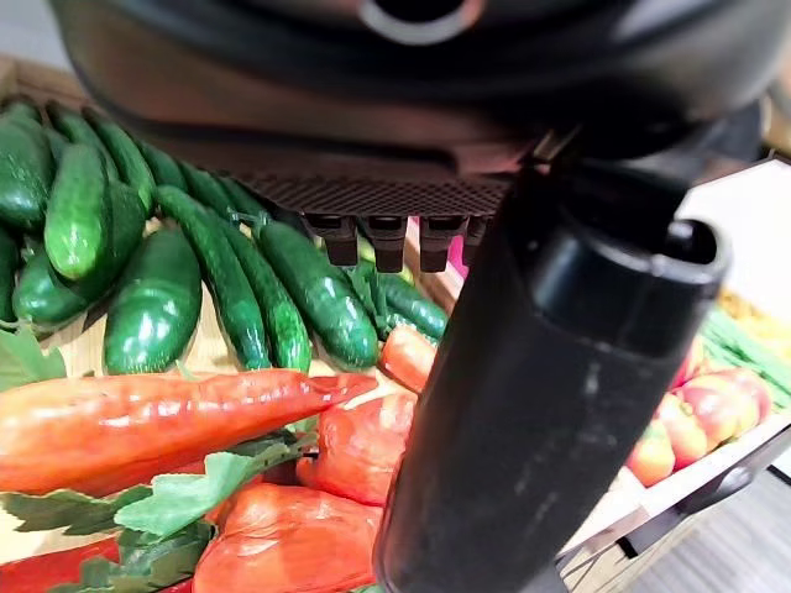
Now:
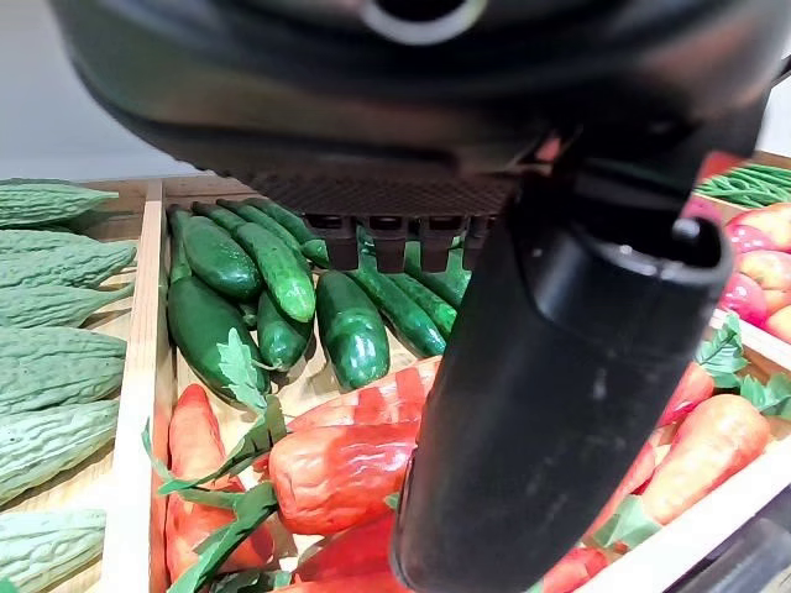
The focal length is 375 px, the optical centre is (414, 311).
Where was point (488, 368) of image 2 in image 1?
on the gripper
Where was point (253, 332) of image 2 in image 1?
[17, 274]
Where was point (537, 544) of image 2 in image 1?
on the gripper
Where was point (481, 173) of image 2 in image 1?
on the gripper
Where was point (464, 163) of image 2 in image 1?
on the gripper
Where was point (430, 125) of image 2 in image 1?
on the gripper
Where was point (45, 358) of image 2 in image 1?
out of view
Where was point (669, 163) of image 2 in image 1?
on the gripper
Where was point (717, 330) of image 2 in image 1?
hidden
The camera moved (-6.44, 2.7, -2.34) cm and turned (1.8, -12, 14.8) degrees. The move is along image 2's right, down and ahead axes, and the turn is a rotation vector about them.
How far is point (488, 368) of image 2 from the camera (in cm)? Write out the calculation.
Same point in image 1: it moves with the camera, so can't triangulate
Estimated depth ≈ 6.2 cm
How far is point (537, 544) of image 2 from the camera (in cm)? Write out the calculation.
Same point in image 1: it moves with the camera, so can't triangulate
Estimated depth ≈ 7.5 cm
